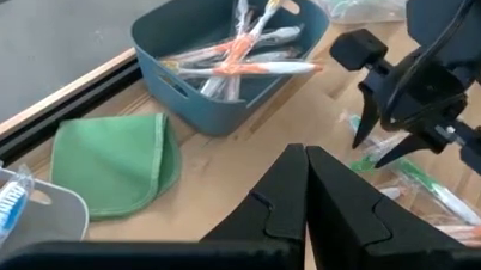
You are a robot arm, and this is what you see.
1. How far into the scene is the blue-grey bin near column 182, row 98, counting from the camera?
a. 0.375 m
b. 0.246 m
a.
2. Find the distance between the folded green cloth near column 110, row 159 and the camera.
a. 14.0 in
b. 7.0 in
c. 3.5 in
a.
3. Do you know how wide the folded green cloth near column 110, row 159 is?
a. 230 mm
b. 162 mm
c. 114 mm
c.
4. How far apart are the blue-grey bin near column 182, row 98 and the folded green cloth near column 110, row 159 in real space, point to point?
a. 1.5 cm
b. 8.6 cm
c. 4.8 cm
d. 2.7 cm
b.
